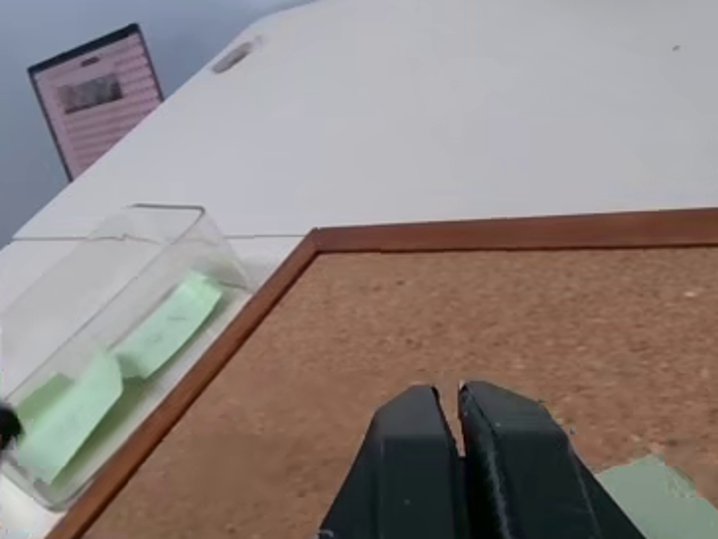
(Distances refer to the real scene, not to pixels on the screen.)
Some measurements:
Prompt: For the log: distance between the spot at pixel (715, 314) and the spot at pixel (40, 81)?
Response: They're about 102.5 centimeters apart.

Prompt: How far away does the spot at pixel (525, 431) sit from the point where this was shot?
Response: Estimated at 7.7 centimeters.

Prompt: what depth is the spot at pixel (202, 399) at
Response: 32.2 centimeters or so.

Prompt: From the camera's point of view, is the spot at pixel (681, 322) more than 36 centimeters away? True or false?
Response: False

